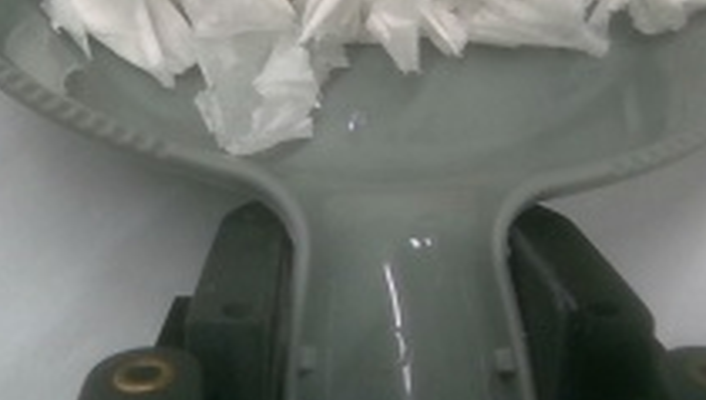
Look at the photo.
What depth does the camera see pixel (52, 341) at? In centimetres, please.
around 11.6 centimetres
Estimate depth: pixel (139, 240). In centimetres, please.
around 12.6 centimetres
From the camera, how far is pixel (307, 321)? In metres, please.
around 0.084 metres
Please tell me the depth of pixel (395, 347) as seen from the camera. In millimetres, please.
around 82 millimetres
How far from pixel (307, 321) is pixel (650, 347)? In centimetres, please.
around 3.6 centimetres
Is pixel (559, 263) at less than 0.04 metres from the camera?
no
